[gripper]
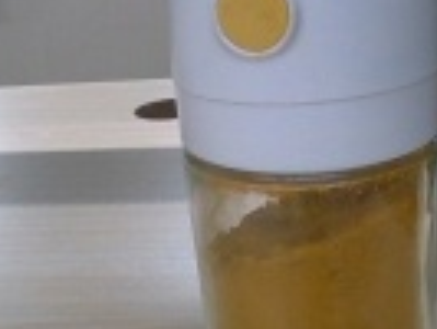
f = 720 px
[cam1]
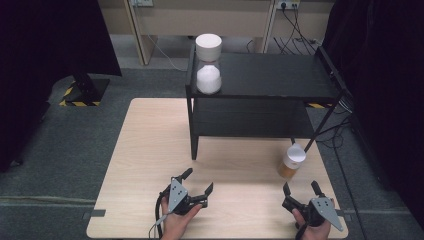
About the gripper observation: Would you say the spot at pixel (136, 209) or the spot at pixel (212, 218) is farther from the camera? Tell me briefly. The spot at pixel (136, 209) lies farther out.
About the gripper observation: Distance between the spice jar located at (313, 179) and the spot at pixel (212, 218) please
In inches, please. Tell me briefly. It's about 1.0 in.
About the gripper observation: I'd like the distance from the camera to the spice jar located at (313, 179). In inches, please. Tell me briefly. It's about 5.4 in away.
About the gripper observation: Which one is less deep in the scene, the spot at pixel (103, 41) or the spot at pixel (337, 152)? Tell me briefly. Closer: the spot at pixel (337, 152)
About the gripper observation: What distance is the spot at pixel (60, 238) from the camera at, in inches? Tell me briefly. 12.0 in, roughly.
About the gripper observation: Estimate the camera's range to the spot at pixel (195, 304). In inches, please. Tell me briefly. 9.7 in, roughly.
